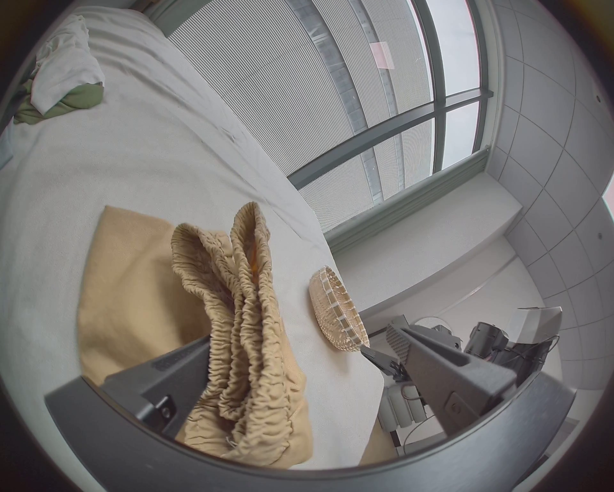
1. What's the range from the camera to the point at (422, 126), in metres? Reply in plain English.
Somewhere near 1.14 m.
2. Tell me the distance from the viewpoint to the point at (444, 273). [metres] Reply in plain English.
Maybe 1.72 m.
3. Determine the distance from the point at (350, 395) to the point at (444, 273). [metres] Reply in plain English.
I get 2.14 m.
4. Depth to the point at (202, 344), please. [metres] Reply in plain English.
It's about 0.06 m away.
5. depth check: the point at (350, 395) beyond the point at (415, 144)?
No.
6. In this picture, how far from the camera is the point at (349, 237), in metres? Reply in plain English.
Looks like 1.85 m.
